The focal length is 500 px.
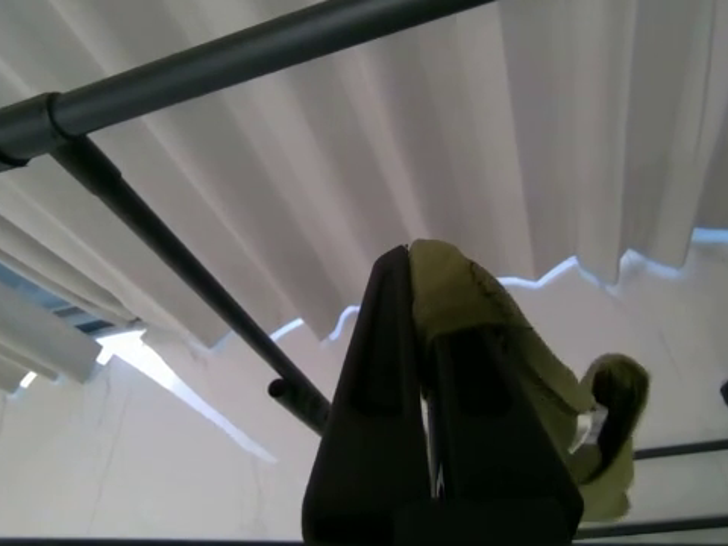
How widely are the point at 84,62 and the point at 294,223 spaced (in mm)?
550

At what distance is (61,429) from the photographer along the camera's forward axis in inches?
64.40

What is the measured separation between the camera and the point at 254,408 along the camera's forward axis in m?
1.459

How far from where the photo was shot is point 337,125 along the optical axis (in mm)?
997

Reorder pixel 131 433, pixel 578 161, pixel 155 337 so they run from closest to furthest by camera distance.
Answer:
pixel 578 161, pixel 131 433, pixel 155 337

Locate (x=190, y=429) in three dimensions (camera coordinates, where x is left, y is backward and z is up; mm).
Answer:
(520, -1483, -474)

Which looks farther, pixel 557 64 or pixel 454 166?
pixel 454 166

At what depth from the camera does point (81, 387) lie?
1.709 meters

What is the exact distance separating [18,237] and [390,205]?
1004 mm

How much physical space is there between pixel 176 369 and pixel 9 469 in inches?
25.02

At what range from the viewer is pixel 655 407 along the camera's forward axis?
3.606ft

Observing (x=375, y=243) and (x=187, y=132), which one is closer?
(x=187, y=132)

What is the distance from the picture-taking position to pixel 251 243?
4.053 feet

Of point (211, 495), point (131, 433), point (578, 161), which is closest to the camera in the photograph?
point (578, 161)

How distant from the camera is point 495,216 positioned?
121.6 centimetres

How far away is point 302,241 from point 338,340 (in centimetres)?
36.8

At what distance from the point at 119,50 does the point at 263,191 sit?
1.321 feet

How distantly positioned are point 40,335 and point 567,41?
1.705 metres

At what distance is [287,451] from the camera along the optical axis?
1.349 metres

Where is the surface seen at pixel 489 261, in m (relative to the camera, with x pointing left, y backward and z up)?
(-0.345, -1.340, 0.030)

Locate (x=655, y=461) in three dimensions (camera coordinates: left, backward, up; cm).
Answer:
(-63.9, -105.6, -41.3)

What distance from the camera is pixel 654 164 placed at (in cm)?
104.9

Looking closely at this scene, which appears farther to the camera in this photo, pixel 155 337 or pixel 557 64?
pixel 155 337
